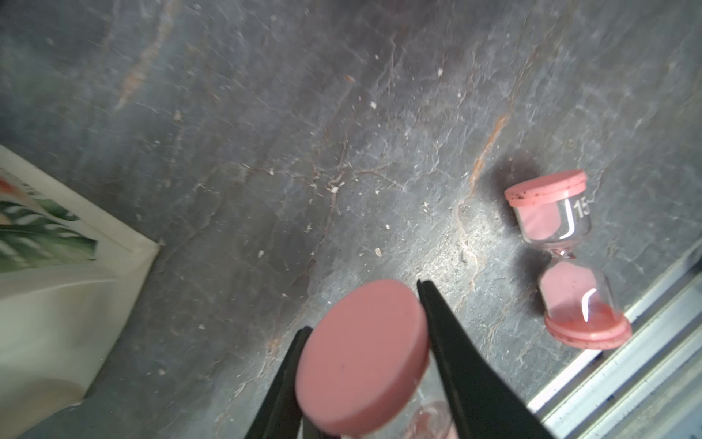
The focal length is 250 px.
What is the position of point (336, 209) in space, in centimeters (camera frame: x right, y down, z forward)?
(-1.2, -0.2, 18.6)

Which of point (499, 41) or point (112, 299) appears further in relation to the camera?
point (499, 41)

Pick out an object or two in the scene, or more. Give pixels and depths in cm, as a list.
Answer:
- metal rail (626, 360): 21.5 cm
- pink hourglass (360, 357): 7.0 cm

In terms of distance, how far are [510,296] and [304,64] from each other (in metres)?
0.241

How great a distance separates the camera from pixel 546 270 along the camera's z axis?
0.204m

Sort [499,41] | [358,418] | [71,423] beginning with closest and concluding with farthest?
[358,418]
[71,423]
[499,41]

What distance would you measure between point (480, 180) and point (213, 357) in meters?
0.236

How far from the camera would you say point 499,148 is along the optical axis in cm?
21.2

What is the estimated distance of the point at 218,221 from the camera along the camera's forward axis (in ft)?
0.566

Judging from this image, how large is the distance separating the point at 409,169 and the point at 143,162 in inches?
7.53

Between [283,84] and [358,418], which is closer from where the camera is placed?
[358,418]

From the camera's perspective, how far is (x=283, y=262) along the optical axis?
17.7 cm

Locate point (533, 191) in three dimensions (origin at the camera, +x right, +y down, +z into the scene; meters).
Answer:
(0.131, -0.013, 0.178)

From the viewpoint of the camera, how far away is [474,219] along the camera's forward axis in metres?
0.203

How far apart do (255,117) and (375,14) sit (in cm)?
12.8

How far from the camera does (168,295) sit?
6.44 inches

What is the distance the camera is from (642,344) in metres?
0.218

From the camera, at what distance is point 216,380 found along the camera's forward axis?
16.4 centimetres
